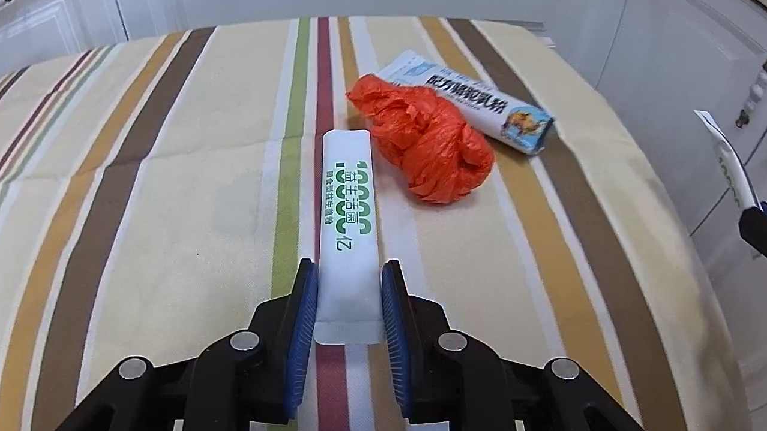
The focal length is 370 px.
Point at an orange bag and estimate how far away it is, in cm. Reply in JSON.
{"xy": [421, 133], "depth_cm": 17.3}
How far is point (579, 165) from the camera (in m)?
0.211
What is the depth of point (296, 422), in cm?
11.9
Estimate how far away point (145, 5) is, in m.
0.414
